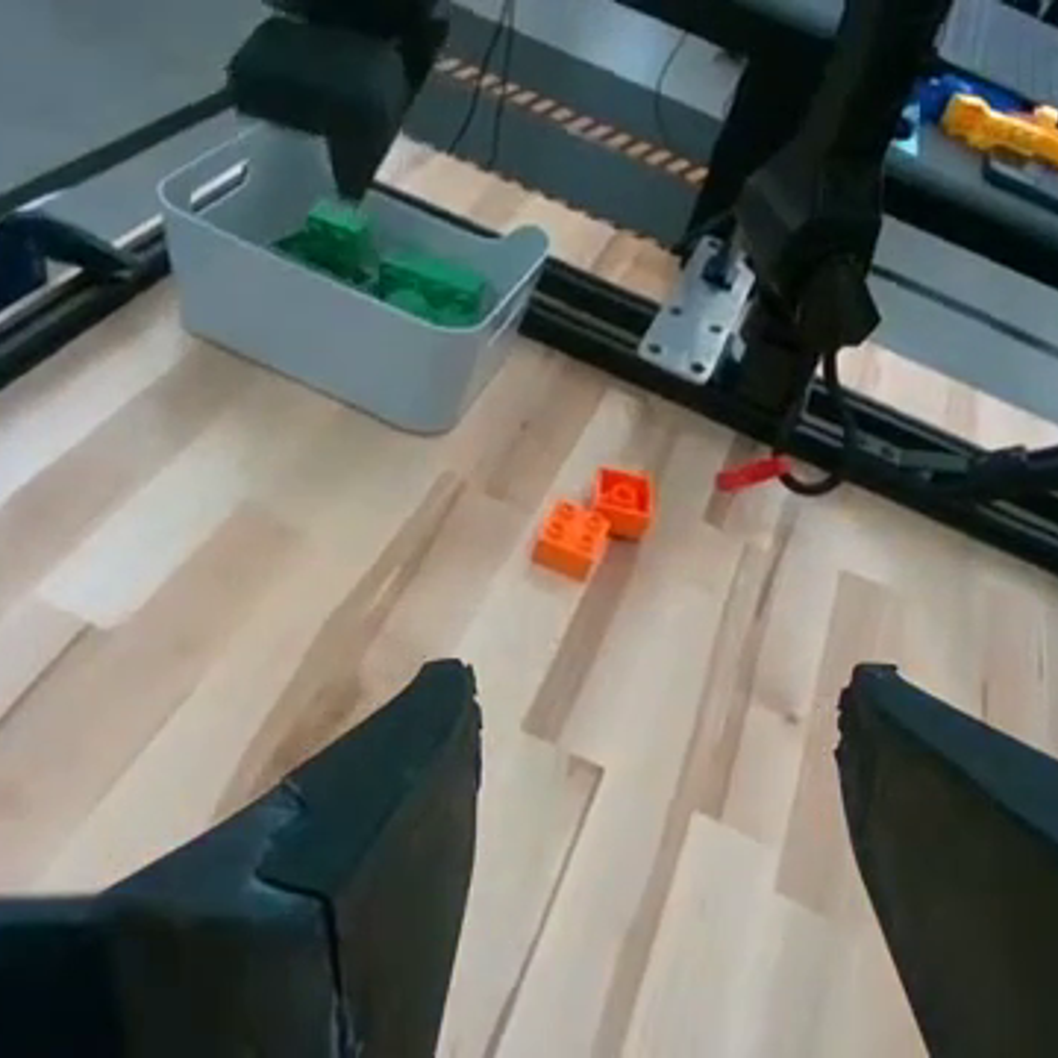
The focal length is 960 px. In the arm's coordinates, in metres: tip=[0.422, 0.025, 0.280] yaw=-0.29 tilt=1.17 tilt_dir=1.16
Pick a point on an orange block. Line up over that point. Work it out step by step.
Orange block: pixel (571, 542)
Where the gripper would land: below the image
Error right in the image ≈ 0.056 m
Error up in the image ≈ 0.290 m
Image right, in the arm's axes = (cos(yaw), sin(yaw)) = (cos(-0.29), sin(-0.29)) = (0.958, -0.286)
Image up, in the arm's axes = (-sin(yaw), cos(yaw)) = (0.286, 0.958)
Move = error right * image right + error up * image up = 0.056 * (0.958, -0.286) + 0.290 * (0.286, 0.958) = (0.137, 0.262) m
Target = tip + move = (0.422, 0.025) + (0.137, 0.262) = (0.559, 0.287) m
Length of the move = sqrt(0.137^2 + 0.262^2) = 0.296 m
Lined up before the move (within 0.02 m)? 0.296 >= 0.02, so no
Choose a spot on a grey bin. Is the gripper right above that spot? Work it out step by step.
Grey bin: pixel (407, 368)
Where the gripper would land: below the image
Error right in the image ≈ -0.045 m
Error up in the image ≈ 0.363 m
Image right, in the arm's axes = (cos(yaw), sin(yaw)) = (cos(-0.29), sin(-0.29)) = (0.958, -0.286)
Image up, in the arm's axes = (-sin(yaw), cos(yaw)) = (0.286, 0.958)
Move = error right * image right + error up * image up = -0.045 * (0.958, -0.286) + 0.363 * (0.286, 0.958) = (0.061, 0.361) m
Target = tip + move = (0.422, 0.025) + (0.061, 0.361) = (0.483, 0.386) m
Length of the move = sqrt(0.061^2 + 0.361^2) = 0.366 m
Lined up (within 0.02 m)? 0.366 >= 0.02, so no
